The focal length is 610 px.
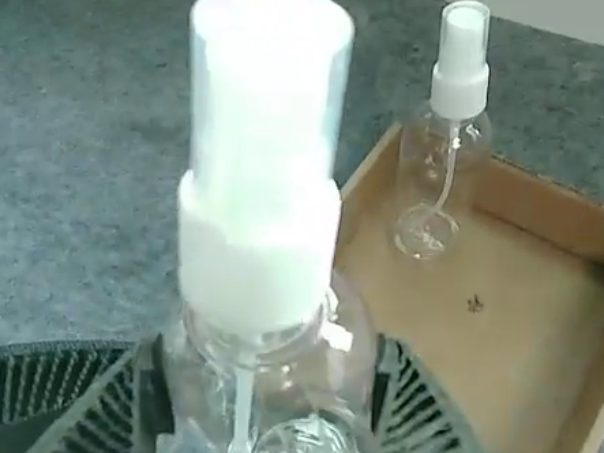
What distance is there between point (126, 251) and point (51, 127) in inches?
4.70

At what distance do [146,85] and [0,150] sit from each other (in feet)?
0.347

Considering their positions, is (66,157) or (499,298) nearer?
(499,298)

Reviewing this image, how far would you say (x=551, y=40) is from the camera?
17.08 inches

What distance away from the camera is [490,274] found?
0.335 meters

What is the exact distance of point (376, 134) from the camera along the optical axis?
0.395 metres

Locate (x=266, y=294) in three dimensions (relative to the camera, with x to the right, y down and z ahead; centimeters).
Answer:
(-0.6, 1.1, 9.5)

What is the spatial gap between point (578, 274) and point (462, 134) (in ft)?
0.390

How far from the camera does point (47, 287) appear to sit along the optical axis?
1.128 ft

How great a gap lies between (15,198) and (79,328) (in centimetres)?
10.6

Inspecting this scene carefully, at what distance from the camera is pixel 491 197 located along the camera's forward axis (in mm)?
346

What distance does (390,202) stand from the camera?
36.3 centimetres

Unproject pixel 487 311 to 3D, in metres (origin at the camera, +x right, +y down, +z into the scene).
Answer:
(0.097, 0.045, 0.323)

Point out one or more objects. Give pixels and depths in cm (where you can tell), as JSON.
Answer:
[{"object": "clear bottle", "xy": [263, 369]}, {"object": "cardboard box", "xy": [577, 313], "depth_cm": 32.0}]

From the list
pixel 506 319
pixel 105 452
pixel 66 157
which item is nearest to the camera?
pixel 105 452

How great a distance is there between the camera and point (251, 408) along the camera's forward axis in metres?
0.107

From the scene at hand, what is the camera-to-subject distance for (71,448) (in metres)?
0.084

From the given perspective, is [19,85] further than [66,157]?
Yes
